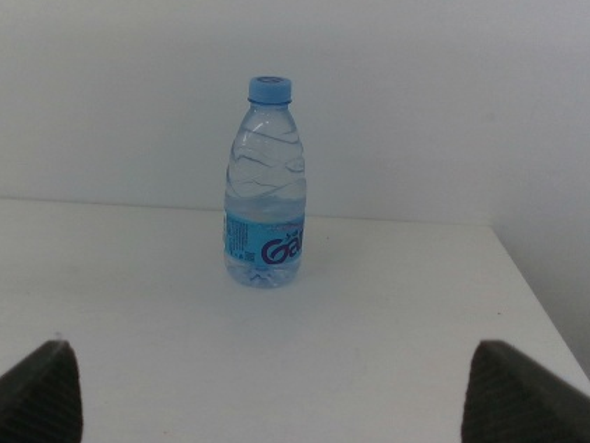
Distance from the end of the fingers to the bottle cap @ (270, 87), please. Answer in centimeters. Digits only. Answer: 37.3
